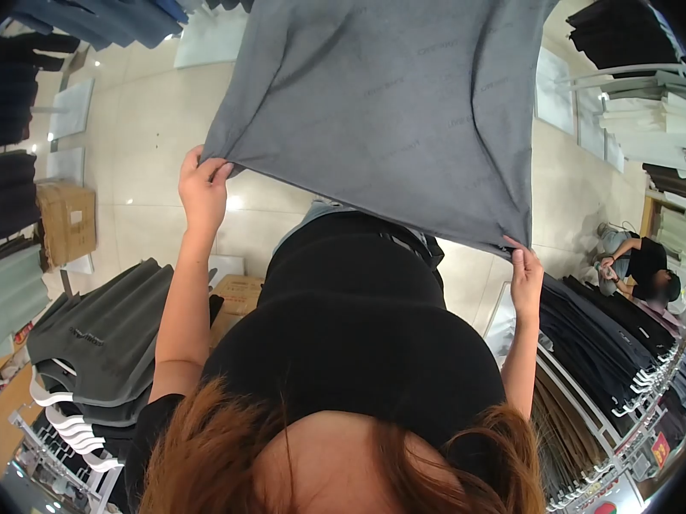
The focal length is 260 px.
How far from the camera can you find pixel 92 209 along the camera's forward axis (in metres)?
1.071

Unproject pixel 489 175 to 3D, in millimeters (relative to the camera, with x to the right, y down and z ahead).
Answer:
(245, -134, 375)

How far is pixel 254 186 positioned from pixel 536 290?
1264 millimetres

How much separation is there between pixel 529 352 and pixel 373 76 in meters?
0.484

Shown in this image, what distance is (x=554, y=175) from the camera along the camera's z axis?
131.3 cm

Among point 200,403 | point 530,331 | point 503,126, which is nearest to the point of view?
point 200,403

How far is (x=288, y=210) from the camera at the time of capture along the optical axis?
124.5cm

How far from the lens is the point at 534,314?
1.025ft

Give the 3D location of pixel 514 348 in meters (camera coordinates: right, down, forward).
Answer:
(0.260, 0.138, 0.320)

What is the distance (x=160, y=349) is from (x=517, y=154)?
0.625 metres

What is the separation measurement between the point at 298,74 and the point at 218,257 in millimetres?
1226

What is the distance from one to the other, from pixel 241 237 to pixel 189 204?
1091mm

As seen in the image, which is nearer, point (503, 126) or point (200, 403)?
point (200, 403)

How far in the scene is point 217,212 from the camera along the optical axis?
30.9 centimetres

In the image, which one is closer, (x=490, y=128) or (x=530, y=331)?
(x=530, y=331)

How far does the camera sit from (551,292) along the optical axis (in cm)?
109.3

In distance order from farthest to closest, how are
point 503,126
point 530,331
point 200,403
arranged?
point 503,126 > point 530,331 > point 200,403

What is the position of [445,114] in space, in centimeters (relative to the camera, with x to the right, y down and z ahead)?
(17.0, -23.2, 36.4)

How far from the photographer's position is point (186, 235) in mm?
301

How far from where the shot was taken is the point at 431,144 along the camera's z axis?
37.9 centimetres

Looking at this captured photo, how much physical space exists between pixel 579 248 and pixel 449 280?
1.208 metres

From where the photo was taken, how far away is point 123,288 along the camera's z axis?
0.618 m
